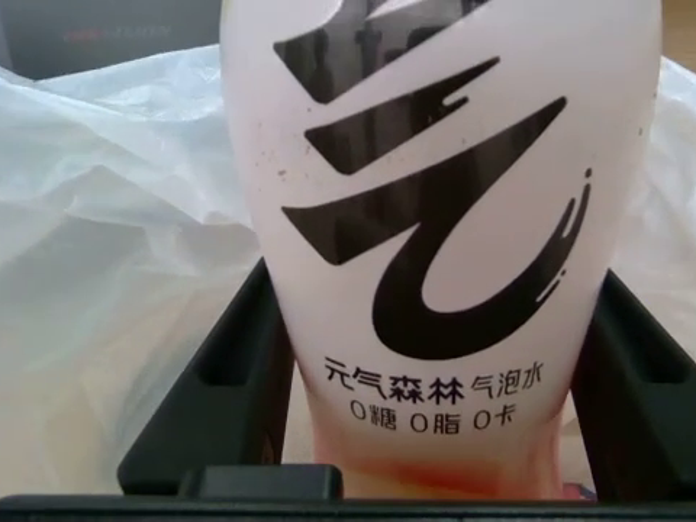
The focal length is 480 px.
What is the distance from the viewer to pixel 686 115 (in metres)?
0.119

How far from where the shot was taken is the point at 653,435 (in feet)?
0.217

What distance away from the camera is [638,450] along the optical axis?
0.232 feet

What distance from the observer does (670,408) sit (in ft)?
0.228

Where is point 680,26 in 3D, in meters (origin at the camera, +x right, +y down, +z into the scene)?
(0.216, -0.152, 0.289)

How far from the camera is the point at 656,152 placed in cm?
12.3

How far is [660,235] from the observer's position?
0.127m

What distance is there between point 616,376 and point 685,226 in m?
0.071

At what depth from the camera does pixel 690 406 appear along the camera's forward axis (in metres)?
0.069

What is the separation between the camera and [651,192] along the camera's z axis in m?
0.126

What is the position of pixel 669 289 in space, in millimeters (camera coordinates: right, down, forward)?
(92, 8, 129)
